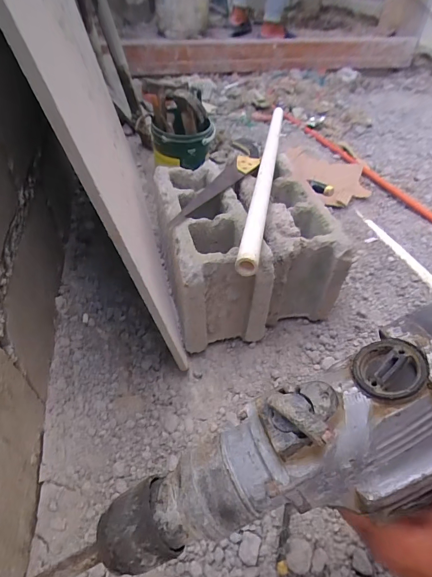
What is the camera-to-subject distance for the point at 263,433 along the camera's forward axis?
0.756 ft

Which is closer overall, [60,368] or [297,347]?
[60,368]

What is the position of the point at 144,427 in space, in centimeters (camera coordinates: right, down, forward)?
(-11.3, 21.8, 54.2)

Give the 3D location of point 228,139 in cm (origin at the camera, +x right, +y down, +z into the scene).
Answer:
(5.4, -63.4, 146.9)

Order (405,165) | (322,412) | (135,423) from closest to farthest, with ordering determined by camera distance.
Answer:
(322,412) → (135,423) → (405,165)

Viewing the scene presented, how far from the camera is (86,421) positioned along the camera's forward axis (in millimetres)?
522

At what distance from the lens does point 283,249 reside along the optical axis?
0.575 meters

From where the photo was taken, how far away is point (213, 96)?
70.06 inches

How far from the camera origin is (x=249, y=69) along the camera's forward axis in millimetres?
2109

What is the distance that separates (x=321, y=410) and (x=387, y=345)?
0.067 m

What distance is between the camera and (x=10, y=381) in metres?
0.421

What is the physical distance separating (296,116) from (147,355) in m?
1.447

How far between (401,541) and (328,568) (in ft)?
0.716

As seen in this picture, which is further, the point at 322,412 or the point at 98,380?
the point at 98,380

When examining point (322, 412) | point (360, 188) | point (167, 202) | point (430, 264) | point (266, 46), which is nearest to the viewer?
point (322, 412)

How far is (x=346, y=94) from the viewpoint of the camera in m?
1.991

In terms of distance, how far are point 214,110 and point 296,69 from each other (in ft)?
2.676

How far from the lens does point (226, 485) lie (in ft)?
0.730

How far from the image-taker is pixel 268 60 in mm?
2076

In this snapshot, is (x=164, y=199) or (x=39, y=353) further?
(x=164, y=199)

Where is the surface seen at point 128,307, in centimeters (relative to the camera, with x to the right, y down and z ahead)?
(-17.9, 4.0, 70.9)

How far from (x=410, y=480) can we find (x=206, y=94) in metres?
1.934

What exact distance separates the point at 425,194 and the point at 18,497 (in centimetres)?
136.5
